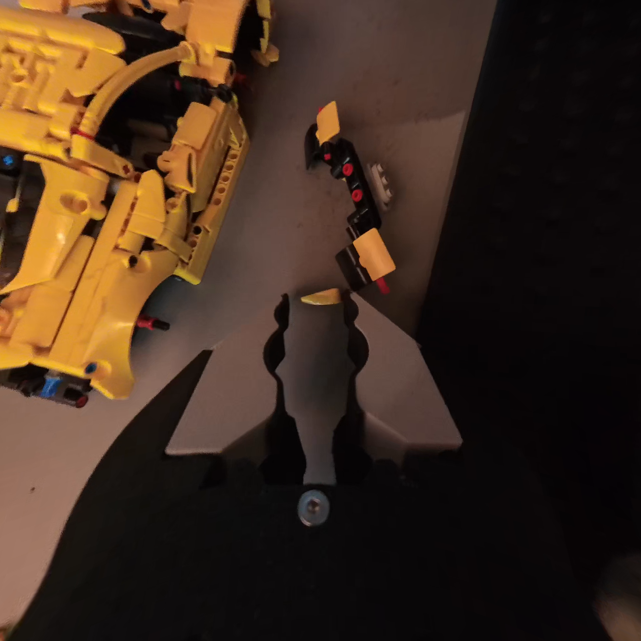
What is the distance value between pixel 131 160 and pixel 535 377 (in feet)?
0.719

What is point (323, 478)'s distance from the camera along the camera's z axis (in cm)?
14.3

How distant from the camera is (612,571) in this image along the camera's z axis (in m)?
0.109

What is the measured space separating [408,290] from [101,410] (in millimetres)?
187

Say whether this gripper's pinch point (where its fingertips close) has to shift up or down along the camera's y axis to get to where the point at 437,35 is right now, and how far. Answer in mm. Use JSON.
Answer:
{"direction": "up", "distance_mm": 186}

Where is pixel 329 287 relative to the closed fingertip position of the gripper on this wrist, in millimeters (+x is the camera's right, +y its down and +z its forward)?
(5, -5, 8)

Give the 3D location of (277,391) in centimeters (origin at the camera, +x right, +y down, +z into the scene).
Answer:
(-1.2, 2.1, 7.8)

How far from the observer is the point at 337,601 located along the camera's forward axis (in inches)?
1.56

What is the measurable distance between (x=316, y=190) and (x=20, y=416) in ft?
0.704

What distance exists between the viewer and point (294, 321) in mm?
157

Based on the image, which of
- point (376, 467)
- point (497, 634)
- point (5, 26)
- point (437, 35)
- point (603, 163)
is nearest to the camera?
point (497, 634)

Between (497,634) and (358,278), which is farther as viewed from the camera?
(358,278)

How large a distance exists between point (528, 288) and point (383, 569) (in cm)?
14.3

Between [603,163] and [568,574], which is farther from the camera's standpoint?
[603,163]

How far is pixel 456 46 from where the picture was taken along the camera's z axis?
188 mm

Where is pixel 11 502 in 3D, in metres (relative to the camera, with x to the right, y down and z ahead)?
(-0.163, 0.096, 0.142)

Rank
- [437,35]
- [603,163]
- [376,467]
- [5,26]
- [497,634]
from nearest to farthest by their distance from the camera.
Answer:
[497,634], [376,467], [5,26], [603,163], [437,35]

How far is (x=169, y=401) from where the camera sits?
0.075 m

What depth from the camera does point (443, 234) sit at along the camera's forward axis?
0.160m

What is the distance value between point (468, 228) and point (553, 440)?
110 mm

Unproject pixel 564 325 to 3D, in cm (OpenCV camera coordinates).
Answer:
(11.7, 0.2, 12.9)

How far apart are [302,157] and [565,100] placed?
0.152m

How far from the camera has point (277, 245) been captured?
0.166m

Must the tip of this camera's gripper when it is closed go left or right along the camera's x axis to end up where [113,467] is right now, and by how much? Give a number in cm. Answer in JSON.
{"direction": "left", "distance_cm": 4.6}

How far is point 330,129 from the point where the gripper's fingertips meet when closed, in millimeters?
93

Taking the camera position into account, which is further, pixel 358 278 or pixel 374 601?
pixel 358 278

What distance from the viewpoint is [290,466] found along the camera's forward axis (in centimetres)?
14.4
